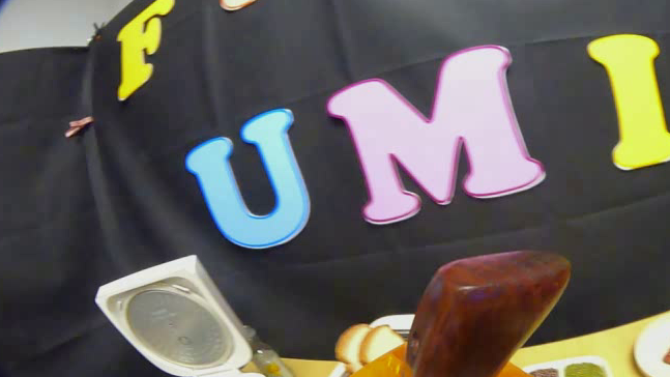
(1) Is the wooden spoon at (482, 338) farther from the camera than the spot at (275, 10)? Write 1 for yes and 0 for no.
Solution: 0
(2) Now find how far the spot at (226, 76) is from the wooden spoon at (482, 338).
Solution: 0.811 meters
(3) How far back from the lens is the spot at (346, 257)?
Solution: 0.697 meters
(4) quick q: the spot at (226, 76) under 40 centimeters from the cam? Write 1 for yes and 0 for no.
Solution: 0
